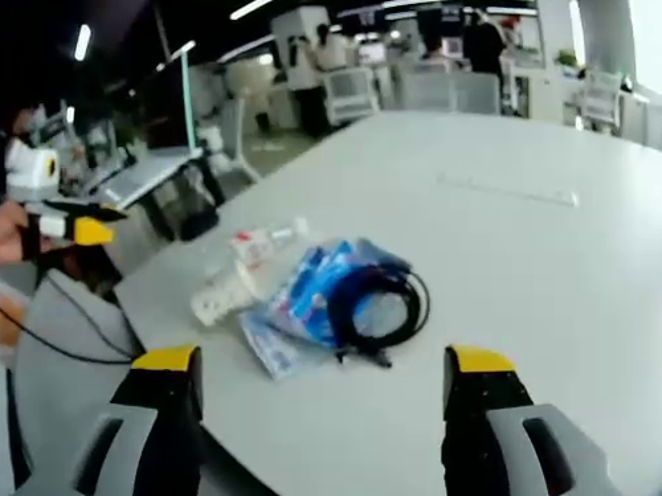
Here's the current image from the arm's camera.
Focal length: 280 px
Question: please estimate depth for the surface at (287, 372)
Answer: around 268 mm

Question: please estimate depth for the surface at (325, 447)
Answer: around 207 mm

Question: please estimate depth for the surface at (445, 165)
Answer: around 584 mm

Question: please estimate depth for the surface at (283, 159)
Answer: around 2976 mm

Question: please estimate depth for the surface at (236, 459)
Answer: around 202 mm

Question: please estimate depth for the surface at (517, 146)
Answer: around 609 mm

